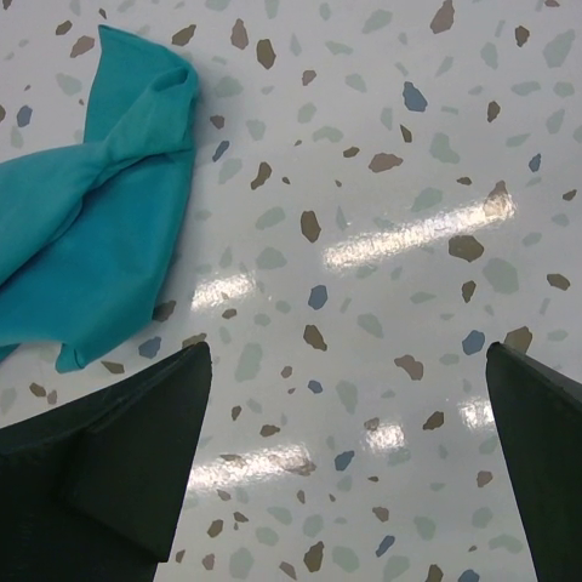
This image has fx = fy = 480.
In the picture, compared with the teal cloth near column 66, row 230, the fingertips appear lower.
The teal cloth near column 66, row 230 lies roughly 10 inches from the fingertips.
